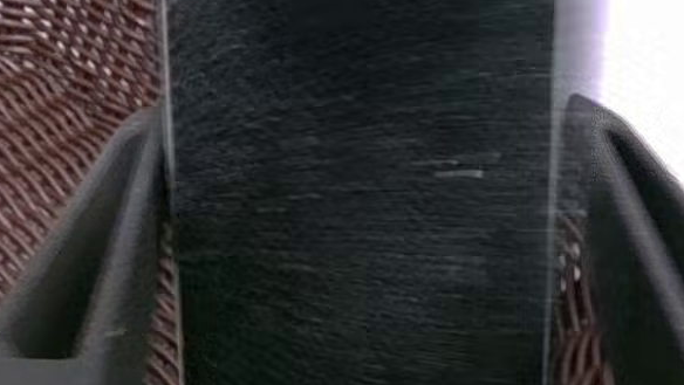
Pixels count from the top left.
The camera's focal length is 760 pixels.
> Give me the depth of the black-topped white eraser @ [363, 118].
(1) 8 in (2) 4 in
2
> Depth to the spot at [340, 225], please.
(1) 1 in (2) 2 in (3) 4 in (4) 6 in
3
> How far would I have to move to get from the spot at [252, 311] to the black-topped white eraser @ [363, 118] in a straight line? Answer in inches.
1 in
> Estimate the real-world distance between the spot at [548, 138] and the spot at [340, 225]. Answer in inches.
1 in
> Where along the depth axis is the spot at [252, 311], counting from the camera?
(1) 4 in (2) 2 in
1
